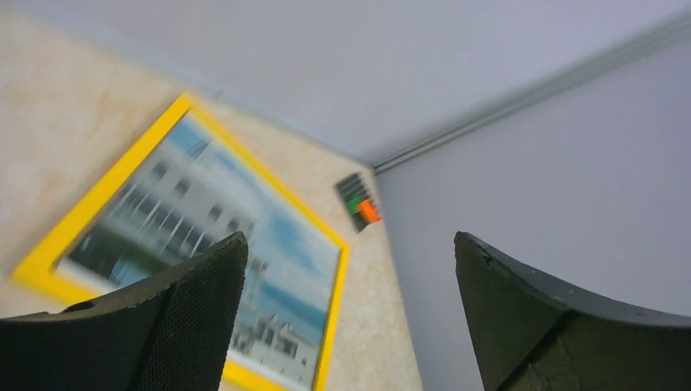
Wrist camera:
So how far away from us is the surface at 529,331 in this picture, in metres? About 0.086 metres.
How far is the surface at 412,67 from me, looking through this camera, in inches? About 27.8 inches.
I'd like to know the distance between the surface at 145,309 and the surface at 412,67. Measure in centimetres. About 71.0 centimetres.
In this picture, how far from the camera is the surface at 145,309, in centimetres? About 7.5 centimetres.
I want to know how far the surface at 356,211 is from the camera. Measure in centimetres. About 84.4 centimetres.
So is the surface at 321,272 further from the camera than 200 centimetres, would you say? No.
